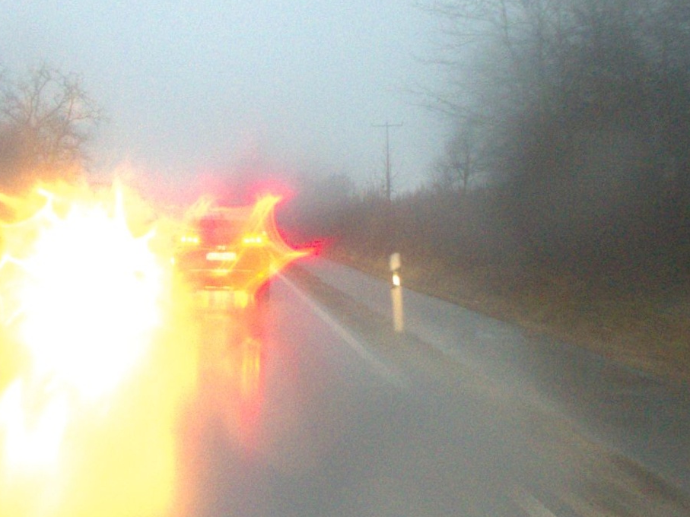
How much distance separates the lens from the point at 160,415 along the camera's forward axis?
31.4 feet

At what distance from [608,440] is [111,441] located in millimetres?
4024

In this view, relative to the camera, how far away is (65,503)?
6604mm

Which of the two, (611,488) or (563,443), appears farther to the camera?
(563,443)

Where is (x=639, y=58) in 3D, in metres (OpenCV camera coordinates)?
(5.93, -3.87, 25.32)

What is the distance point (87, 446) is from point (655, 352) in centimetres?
1017

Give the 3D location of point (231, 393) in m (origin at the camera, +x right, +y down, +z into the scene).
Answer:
(-1.91, 2.16, 20.68)

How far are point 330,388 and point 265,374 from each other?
971 centimetres

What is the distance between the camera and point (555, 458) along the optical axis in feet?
29.0

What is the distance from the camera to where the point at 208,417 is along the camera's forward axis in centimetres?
2054

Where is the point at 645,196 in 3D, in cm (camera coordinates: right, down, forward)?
(735, -146, 3085)

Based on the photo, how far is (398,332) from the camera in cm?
1709

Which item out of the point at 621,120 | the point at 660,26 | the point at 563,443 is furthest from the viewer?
the point at 621,120

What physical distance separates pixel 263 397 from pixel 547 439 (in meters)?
11.9

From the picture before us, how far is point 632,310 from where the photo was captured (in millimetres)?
18963

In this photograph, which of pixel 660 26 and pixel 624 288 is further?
pixel 660 26

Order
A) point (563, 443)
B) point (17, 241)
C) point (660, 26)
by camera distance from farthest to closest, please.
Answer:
point (17, 241) > point (660, 26) > point (563, 443)

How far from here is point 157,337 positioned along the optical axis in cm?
2052

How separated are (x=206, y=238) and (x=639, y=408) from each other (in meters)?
10.2

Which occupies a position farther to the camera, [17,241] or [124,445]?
[17,241]

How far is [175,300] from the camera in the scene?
20728 mm

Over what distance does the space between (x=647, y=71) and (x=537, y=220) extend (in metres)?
22.1

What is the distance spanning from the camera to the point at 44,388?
35.9 feet
